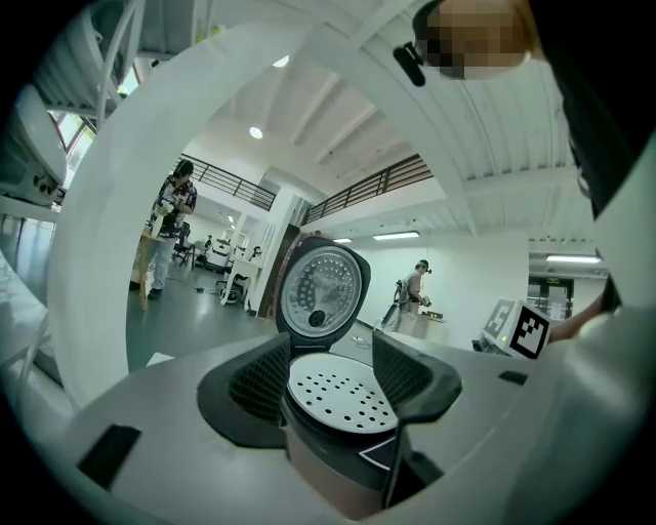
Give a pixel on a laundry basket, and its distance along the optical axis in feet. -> I don't see any laundry basket in this image.
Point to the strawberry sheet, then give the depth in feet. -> No strawberry sheet in view, so I can't say.
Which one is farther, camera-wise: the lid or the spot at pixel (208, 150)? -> The spot at pixel (208, 150)
